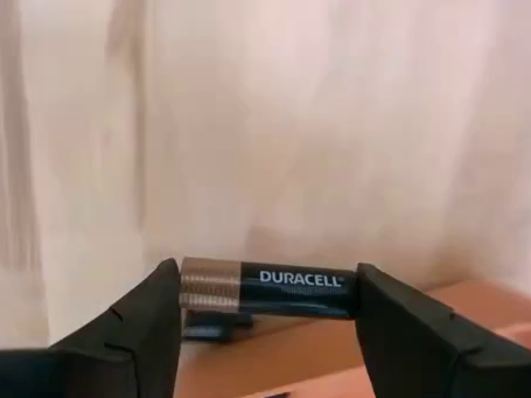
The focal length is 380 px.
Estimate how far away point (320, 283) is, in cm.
9.4
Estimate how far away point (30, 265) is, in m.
0.171
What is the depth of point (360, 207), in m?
0.171
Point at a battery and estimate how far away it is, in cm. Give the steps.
Pixel: (225, 286)
Opposite edges: (181, 282), (356, 295)
Apparent size = sqrt((356 - 181)^2 + (295 - 282)^2) = 175 px
Actual size: about 4.4 cm
Depth = focal length * actual size / apparent size = 380 * 4.4 / 175 = 9.6 cm
